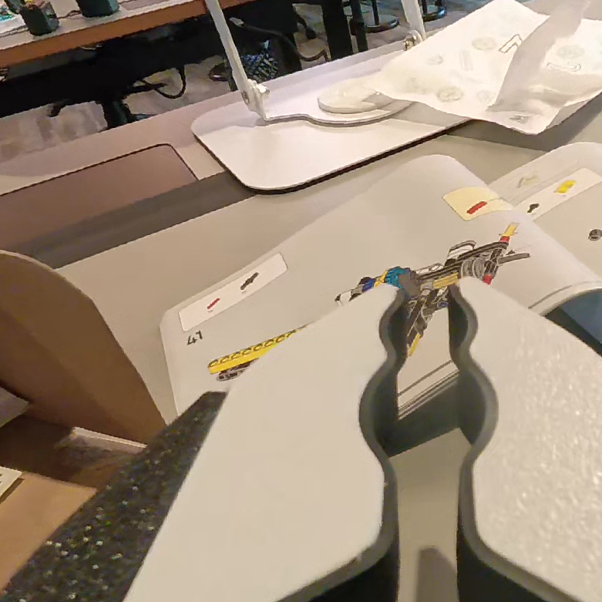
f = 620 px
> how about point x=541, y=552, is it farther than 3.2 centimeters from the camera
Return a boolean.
True
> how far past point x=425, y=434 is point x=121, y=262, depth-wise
Around 15.1 centimeters.
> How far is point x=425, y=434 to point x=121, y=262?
Around 21.5 centimeters.
